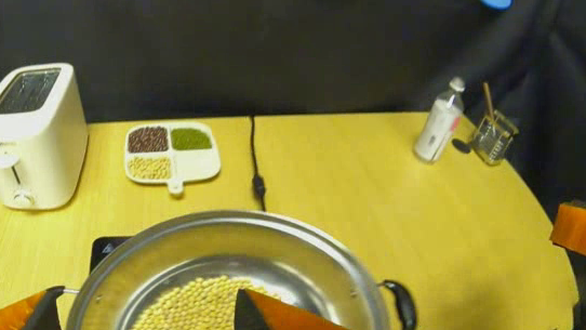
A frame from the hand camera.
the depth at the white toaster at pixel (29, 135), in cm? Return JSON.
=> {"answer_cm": 30.3}
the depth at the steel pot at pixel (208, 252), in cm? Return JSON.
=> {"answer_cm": 33.0}
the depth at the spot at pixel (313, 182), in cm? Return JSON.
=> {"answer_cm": 54.7}
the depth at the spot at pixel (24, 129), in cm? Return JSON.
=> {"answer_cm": 30.3}
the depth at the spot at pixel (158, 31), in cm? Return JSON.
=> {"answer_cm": 49.3}
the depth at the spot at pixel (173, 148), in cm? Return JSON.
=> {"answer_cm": 52.1}
